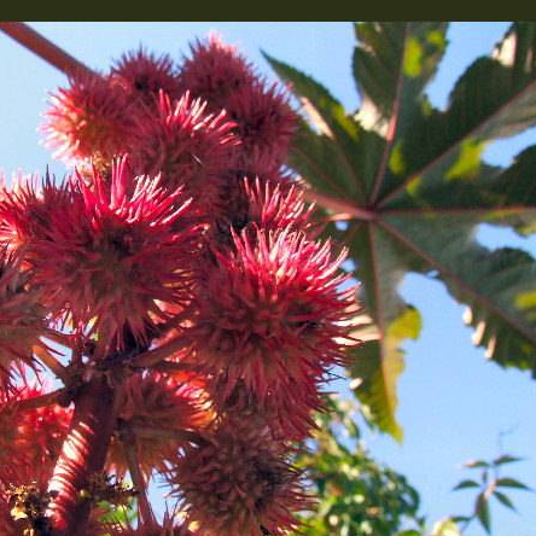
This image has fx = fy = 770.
gripper opening for the spiky red seed pod at column 115, row 254 (centimetres): 3.6
the spiky red seed pod at column 115, row 254 z distance from camera (centimetres): 15.3
